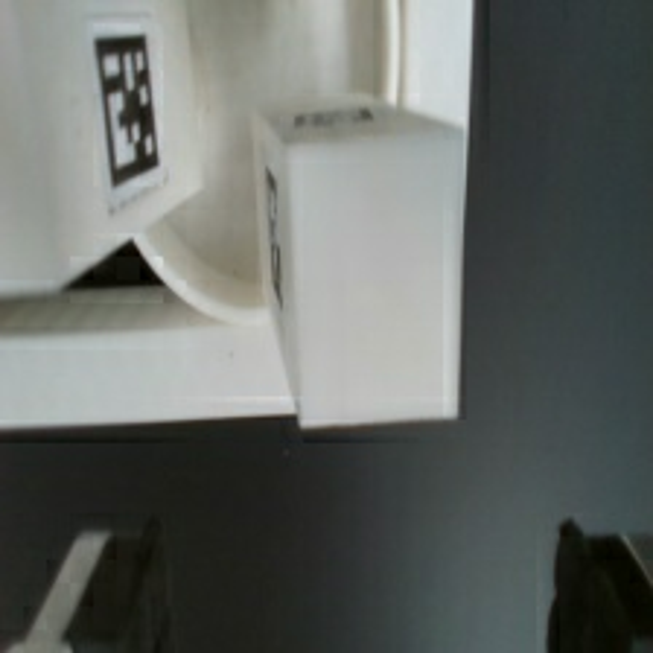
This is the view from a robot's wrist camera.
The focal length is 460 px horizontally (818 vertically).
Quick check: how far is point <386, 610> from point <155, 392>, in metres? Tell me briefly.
Taking depth into account, point <386, 610> and point <155, 392> are 0.125m apart.
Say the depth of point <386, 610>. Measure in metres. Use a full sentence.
From where the picture was taken, point <386, 610> is about 0.224m away.
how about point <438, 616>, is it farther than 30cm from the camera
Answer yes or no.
No.
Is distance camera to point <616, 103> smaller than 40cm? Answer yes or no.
Yes.
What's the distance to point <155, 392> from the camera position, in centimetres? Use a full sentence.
Relative to the camera, point <155, 392> sits at a depth of 16.7cm.
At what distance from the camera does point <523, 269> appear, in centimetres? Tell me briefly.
Point <523, 269> is at a depth of 19.2cm.
